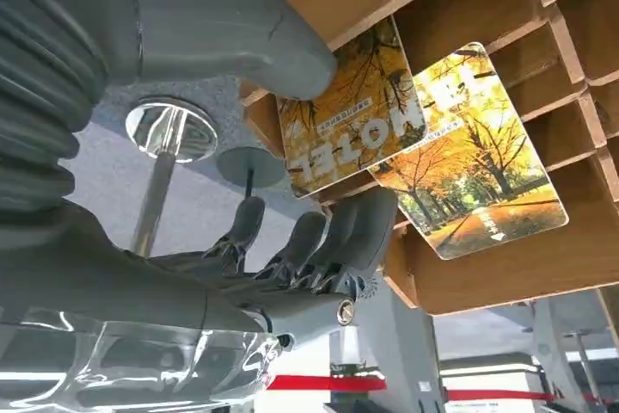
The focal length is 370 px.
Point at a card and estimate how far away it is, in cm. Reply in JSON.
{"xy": [470, 180], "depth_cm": 14.0}
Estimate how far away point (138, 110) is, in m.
1.269
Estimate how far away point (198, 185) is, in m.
1.705
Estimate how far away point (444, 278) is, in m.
0.193
